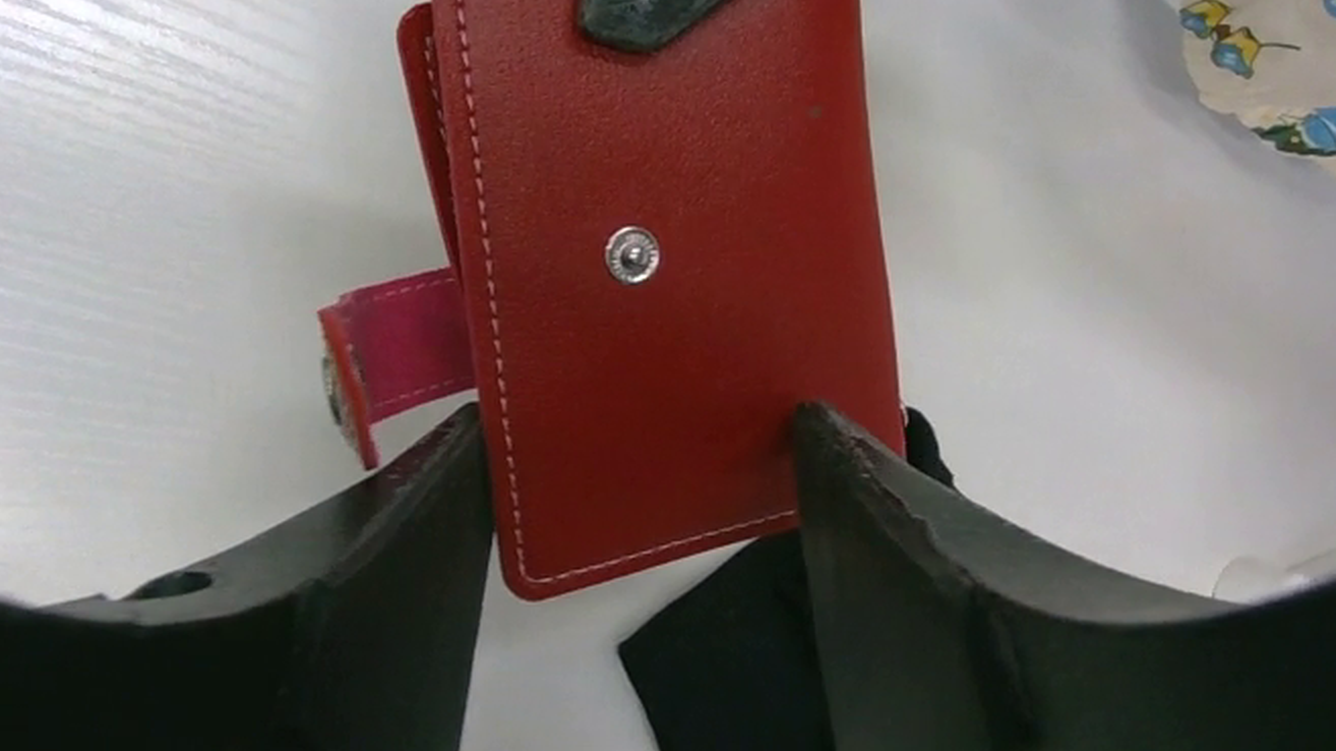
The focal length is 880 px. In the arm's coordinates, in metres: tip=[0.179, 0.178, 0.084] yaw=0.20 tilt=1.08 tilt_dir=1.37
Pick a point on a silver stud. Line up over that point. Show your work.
Silver stud: at (631, 251)
Where the gripper would land: (644, 415)
Error right in the image ~ -0.012 m
Error up in the image ~ 0.025 m
Image right, in the arm's axes = (cos(yaw), sin(yaw)) = (cos(0.20), sin(0.20)) = (0.980, 0.199)
Image up, in the arm's axes = (-sin(yaw), cos(yaw)) = (-0.199, 0.980)
Move = error right * image right + error up * image up = -0.012 * (0.980, 0.199) + 0.025 * (-0.199, 0.980) = (-0.017, 0.022) m
New position = tip + move = (0.179, 0.178) + (-0.017, 0.022) = (0.162, 0.200) m
Length of the move = sqrt((-0.017)**2 + 0.022**2) = 0.028 m
Lined up before moving (within 0.02 m)? 0.028 >= 0.02, so no
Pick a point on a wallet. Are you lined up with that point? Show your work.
Wallet: at (655, 304)
Where the gripper would land: (644, 415)
Error right in the image ~ -0.008 m
Error up in the image ~ 0.018 m
Image right, in the arm's axes = (cos(yaw), sin(yaw)) = (cos(0.20), sin(0.20)) = (0.980, 0.199)
Image up, in the arm's axes = (-sin(yaw), cos(yaw)) = (-0.199, 0.980)
Move = error right * image right + error up * image up = -0.008 * (0.980, 0.199) + 0.018 * (-0.199, 0.980) = (-0.011, 0.016) m
New position = tip + move = (0.179, 0.178) + (-0.011, 0.016) = (0.168, 0.194) m
Length of the move = sqrt((-0.011)**2 + 0.016**2) = 0.019 m
Lined up (within 0.02 m)? 0.019 < 0.02, so yes
